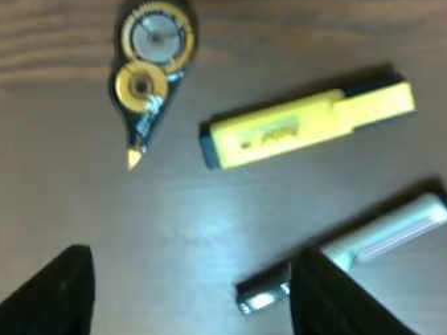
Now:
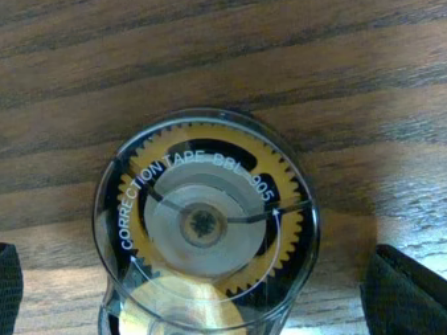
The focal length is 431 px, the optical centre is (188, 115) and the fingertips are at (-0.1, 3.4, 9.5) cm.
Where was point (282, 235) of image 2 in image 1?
[184, 46]
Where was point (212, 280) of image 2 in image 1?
[156, 62]
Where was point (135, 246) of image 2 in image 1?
[127, 47]
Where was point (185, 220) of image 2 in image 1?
[149, 37]
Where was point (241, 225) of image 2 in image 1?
[169, 38]
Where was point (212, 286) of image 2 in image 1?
[155, 65]
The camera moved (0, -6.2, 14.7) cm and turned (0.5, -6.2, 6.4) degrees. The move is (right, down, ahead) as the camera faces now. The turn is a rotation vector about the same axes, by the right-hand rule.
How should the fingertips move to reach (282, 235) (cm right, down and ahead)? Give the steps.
In image 1: (184, 46)
Lens distortion: small
Corrected for the turn = (184, 46) rotated by (-0.5, 6.2, -6.4) degrees = (223, 48)
Disparity in y = 48 - 235 = -187 px
Pixels from centre = 48 - 115 = -67 px
Depth = (focal length * move down - pixels from centre * move ahead) / disparity = (431 * (-6.2) - (-67) * 14.7) / (-187) = (-2672.2 - (-984.9)) / (-187) = -1687.3 / (-187) = 9.0 cm
Right of the camera = (x - centre x) * depth / focal length = (282 - 188) * 9.0 / 431 = 2.0 cm
Down from the camera = (y - centre y) * depth / focal length = (235 - 115) * 9.0 / 431 = 2.5 cm
From the fingertips = (right, down, depth) - fingertips = (2.0, 2.5, 9.0) - (-0.1, 3.4, 9.5) = (2.1, -0.9, -0.5) cm
Between the fingers? maybe
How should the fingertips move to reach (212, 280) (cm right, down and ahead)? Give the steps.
In image 1: (156, 62)
Lens distortion: small
Corrected for the turn = (156, 62) rotated by (-0.5, 6.2, -6.4) degrees = (197, 67)
Disparity in y = 67 - 280 = -213 px
Pixels from centre = 67 - 115 = -48 px
Depth = (focal length * move down - pixels from centre * move ahead) / disparity = (431 * (-6.2) - (-48) * 14.7) / (-213) = (-2672.2 - (-705.6)) / (-213) = -1966.6 / (-213) = 9.2 cm
Right of the camera = (x - centre x) * depth / focal length = (212 - 188) * 9.2 / 431 = 0.5 cm
Down from the camera = (y - centre y) * depth / focal length = (280 - 115) * 9.2 / 431 = 3.5 cm
From the fingertips = (right, down, depth) - fingertips = (0.5, 3.5, 9.2) - (-0.1, 3.4, 9.5) = (0.6, 0.1, -0.3) cm
Between the fingers? yes
